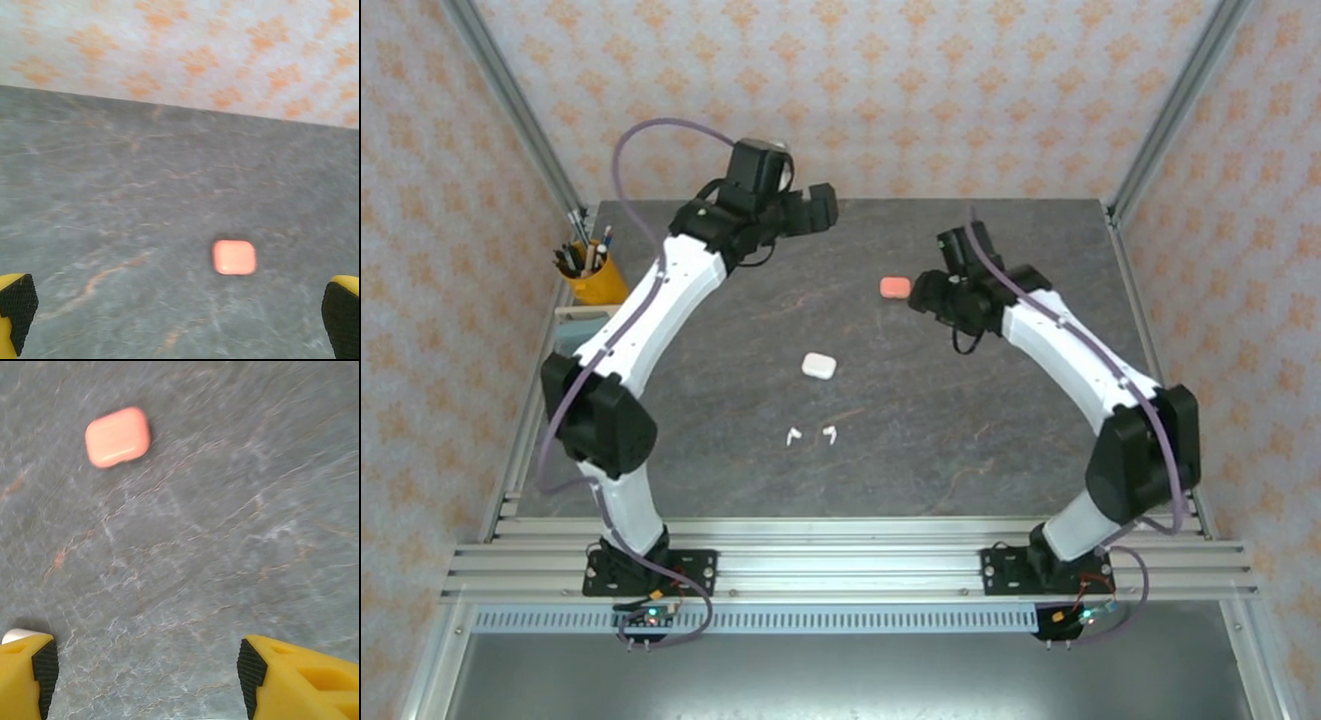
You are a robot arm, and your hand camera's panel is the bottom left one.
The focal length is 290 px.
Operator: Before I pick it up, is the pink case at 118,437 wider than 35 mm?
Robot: Yes
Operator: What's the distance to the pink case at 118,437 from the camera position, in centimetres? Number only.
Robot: 25.7
